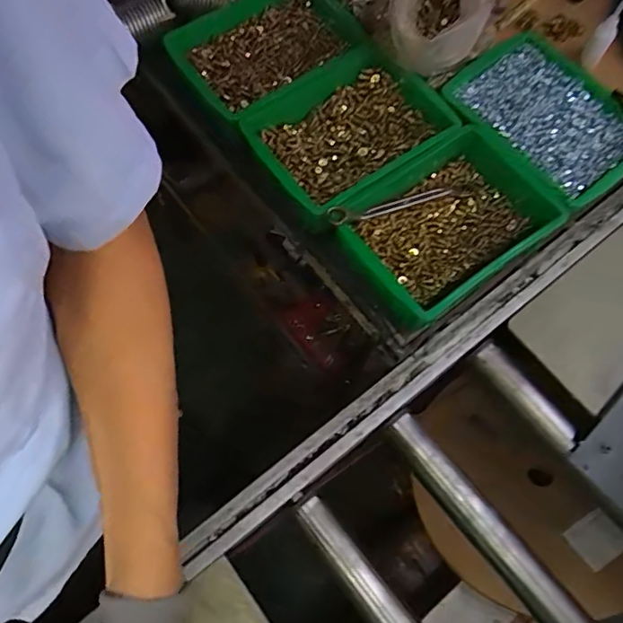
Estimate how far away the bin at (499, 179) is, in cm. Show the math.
Edge pixels: (372, 291), (525, 176)
Real size ≈ 24.7 cm
Size in the image = √((525 - 372)² + (291 - 176)²) = 191 px
Focal length ≈ 540 px
Depth = focal length · real size / size in the image = 540 · 24.7 / 191 = 69.8 cm
